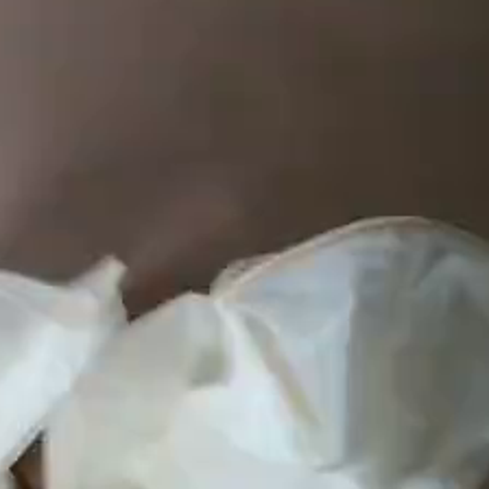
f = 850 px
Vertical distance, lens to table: 18.8 centimeters.
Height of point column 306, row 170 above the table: 0.0 centimeters.
